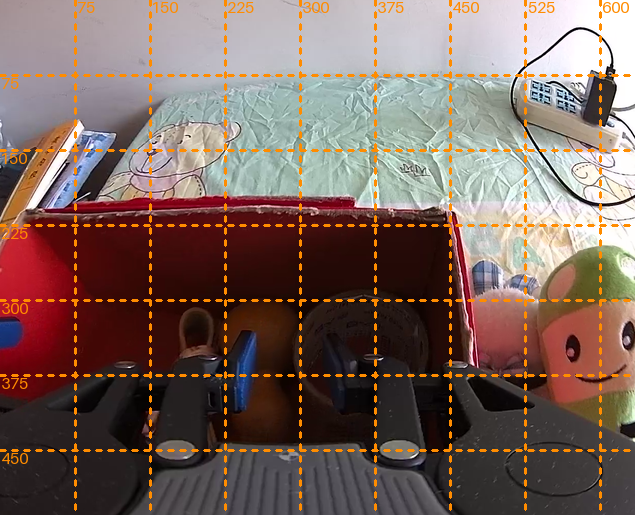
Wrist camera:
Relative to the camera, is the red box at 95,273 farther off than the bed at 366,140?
Nope.

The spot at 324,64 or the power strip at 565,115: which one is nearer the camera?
The power strip at 565,115 is nearer the lens.

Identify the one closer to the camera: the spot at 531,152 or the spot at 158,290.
The spot at 158,290 is closer.

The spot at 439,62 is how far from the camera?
515 millimetres, roughly.

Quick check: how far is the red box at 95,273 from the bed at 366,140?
330 millimetres or so.

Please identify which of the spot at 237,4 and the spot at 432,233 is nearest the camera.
Closer: the spot at 432,233

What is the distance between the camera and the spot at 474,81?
520 millimetres or so.

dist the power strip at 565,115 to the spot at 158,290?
About 523 millimetres apart.

